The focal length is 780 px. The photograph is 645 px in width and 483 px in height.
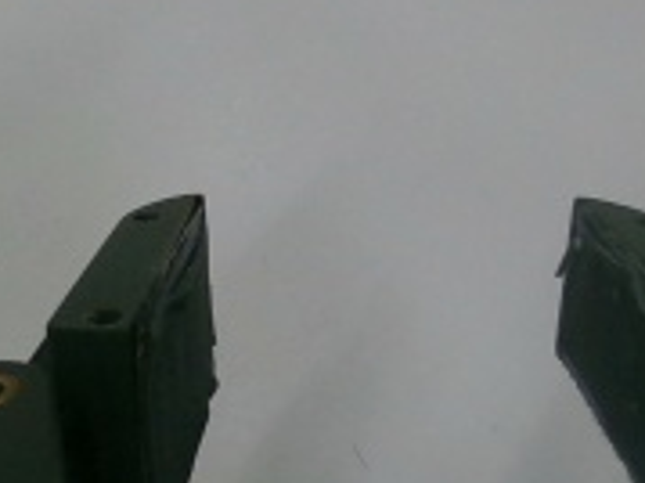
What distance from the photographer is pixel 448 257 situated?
0.18m

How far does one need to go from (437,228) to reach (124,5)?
98mm

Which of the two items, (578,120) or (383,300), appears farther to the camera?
(578,120)

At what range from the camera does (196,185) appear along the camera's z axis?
0.601ft

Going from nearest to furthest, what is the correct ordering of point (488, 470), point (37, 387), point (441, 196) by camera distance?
point (37, 387) < point (488, 470) < point (441, 196)

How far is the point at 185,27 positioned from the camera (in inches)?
7.93

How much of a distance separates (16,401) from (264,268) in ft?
0.34

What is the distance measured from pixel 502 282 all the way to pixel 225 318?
64 millimetres

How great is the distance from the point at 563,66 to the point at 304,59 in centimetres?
7.0

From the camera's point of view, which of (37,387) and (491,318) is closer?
(37,387)

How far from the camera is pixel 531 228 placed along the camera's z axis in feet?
0.62

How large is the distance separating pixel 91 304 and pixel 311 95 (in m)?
0.12

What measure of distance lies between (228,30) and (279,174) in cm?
4.4

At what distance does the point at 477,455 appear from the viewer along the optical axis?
0.16m

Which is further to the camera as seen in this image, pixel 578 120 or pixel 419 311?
pixel 578 120

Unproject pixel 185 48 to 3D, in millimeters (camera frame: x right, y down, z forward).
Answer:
(-34, -48, 199)

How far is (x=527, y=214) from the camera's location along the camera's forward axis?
18.9 centimetres

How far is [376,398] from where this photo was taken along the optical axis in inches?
6.57

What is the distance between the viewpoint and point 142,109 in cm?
19.0

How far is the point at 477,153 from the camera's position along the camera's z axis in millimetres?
195

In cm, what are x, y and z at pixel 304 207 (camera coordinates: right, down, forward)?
(-0.4, -0.8, 18.4)

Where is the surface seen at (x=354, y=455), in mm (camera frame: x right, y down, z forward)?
(7, 45, 161)

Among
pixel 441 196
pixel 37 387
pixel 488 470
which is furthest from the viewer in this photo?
pixel 441 196
